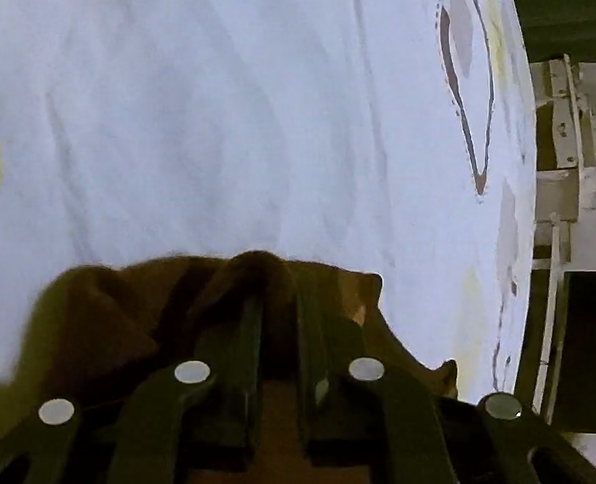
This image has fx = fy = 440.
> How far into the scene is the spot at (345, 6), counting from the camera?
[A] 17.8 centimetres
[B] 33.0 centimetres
[A]
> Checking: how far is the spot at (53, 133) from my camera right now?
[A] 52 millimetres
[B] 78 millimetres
[B]
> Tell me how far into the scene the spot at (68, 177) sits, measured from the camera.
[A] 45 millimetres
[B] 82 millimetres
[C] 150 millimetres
[B]
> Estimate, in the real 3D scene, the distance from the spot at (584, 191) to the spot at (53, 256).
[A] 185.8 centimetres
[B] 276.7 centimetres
[B]
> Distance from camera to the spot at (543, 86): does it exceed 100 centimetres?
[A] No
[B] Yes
[B]
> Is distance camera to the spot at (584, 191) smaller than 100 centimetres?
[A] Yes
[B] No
[B]
